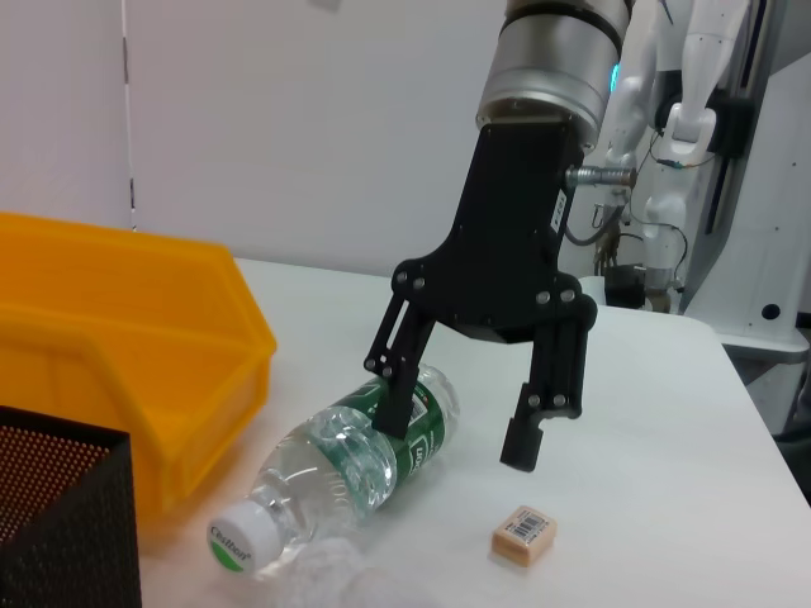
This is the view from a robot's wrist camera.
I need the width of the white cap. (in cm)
3.1
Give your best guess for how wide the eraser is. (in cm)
2.7
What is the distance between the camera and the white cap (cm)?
34.2
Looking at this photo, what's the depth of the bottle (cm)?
38.4
